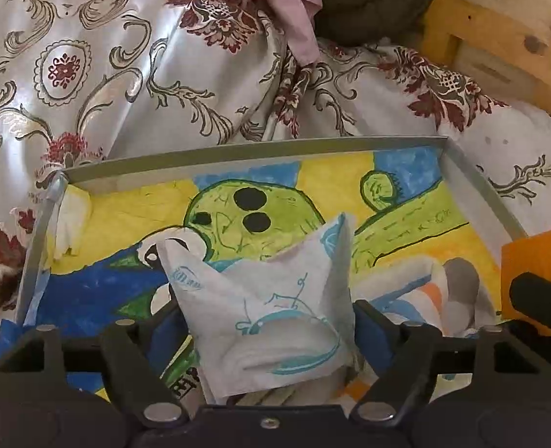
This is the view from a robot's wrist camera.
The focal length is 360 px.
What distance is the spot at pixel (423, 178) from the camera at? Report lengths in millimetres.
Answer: About 308 mm
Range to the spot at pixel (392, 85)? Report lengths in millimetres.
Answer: About 383 mm
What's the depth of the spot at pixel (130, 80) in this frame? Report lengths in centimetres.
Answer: About 29 cm
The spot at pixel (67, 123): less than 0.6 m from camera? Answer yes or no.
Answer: Yes
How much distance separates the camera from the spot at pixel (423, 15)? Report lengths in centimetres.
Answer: About 43 cm
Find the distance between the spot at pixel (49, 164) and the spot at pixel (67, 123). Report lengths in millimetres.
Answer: About 41 mm
